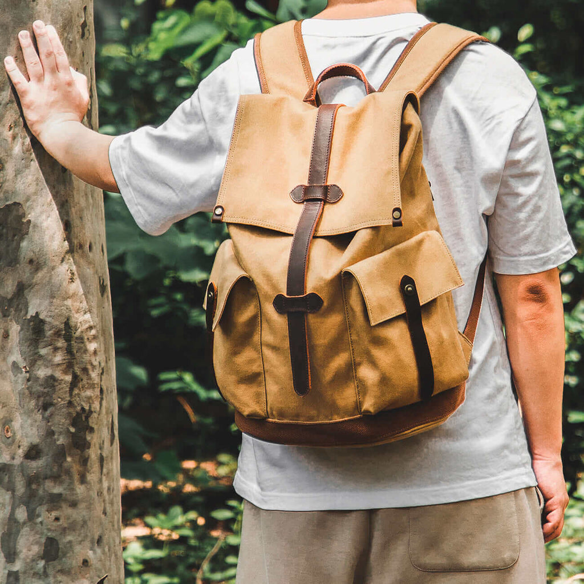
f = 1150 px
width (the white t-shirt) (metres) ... 0.6
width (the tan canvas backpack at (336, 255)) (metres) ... 0.3
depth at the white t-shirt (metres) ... 1.6
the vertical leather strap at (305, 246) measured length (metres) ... 0.4
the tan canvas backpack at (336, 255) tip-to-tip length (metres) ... 0.5
